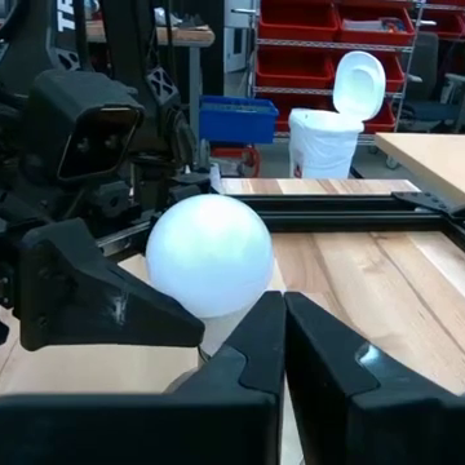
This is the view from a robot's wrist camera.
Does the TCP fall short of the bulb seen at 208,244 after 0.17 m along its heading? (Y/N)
N
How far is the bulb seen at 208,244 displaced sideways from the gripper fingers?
0.026 m left
